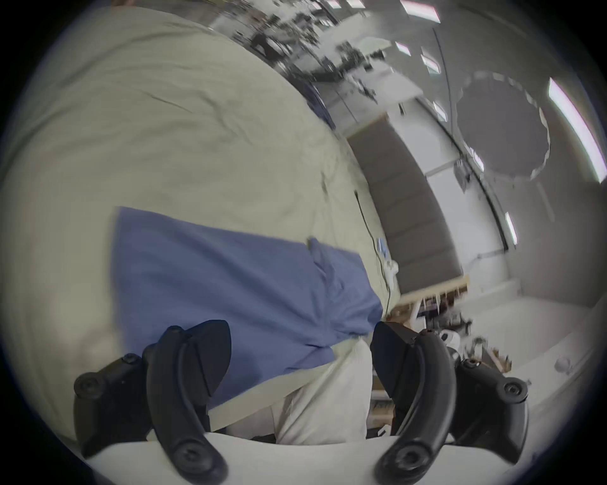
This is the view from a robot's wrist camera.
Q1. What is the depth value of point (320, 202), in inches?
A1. Around 15.9 inches.

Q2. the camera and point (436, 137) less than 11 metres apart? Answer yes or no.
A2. Yes.

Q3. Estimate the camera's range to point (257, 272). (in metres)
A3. Around 0.190 metres.

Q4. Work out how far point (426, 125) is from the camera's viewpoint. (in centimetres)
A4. Around 535.3 centimetres.

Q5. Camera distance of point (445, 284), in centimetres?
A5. Around 70.0 centimetres.

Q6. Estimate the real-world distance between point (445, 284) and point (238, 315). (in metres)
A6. Around 0.950 metres.

